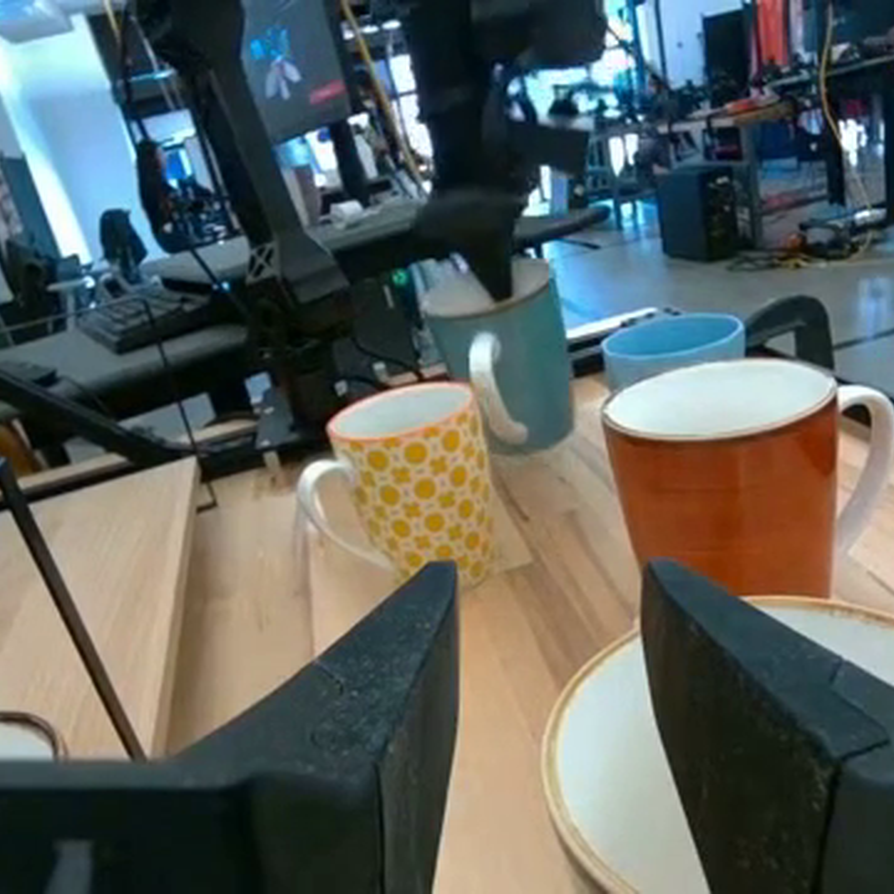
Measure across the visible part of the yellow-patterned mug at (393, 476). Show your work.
Actual span ≈ 11.0 cm
Edges: (388, 390), (399, 571)
Span in the image = √((399 - 388)² + (571 - 390)²) = 181 px
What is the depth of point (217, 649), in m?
0.46
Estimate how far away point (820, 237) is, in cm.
422.8
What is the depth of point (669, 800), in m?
0.16
